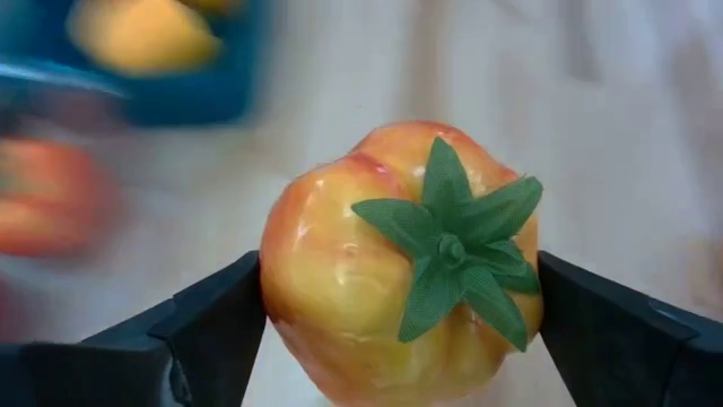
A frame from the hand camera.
[INFO] in-plane offset from the gripper's centerline to the blue basket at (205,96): left by 12.9 centimeters, up by 4.0 centimeters
[INFO] the orange tomato at (59,193) left-right relation to gripper: left
[INFO] the blue basket along-axis offset from the jaw tips: 18.4 centimeters
[INFO] the orange tomato at (59,193) distance along gripper axis: 12.1 centimeters
